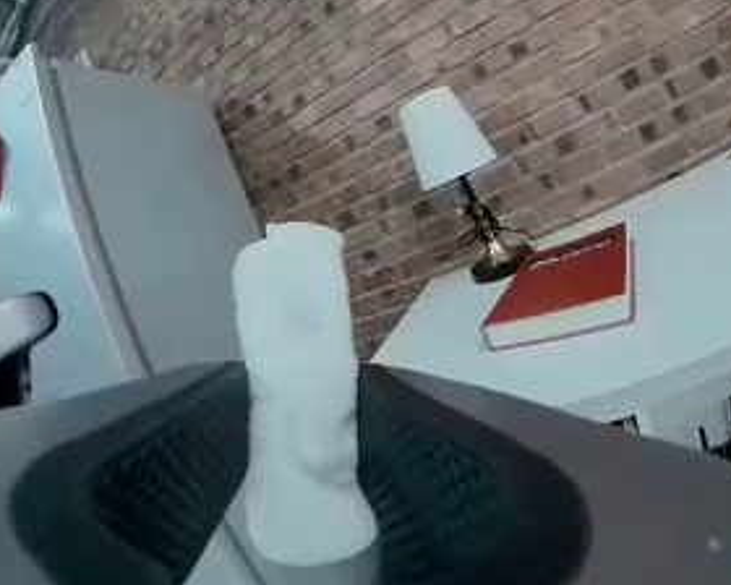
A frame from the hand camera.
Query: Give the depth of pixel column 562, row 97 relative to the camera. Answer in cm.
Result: 76.3 cm
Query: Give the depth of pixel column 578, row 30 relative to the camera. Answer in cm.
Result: 69.7 cm
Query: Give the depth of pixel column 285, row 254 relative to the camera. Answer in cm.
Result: 11.0 cm
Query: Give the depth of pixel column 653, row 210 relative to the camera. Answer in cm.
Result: 65.0 cm
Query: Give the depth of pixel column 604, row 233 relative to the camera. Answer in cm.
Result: 56.6 cm
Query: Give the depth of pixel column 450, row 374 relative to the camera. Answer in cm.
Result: 49.2 cm
